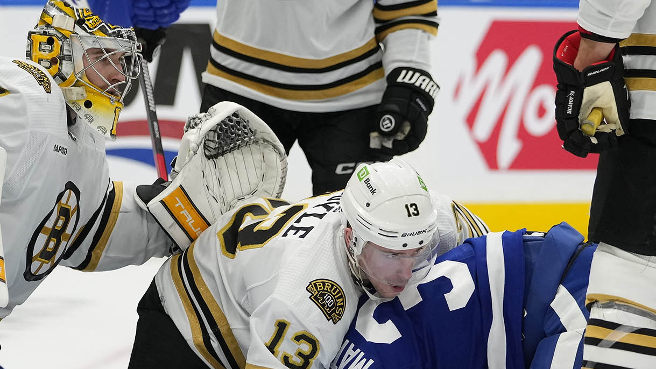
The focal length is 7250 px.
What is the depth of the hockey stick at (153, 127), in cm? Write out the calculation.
Opposite edges: (141, 58), (163, 181)
True size ≈ 35.2 cm
Size in the image = √((163 - 141)² + (181 - 58)²) = 125 px
Depth = focal length · true size / size in the image = 7250 · 35.2 / 125 = 2041.6 cm
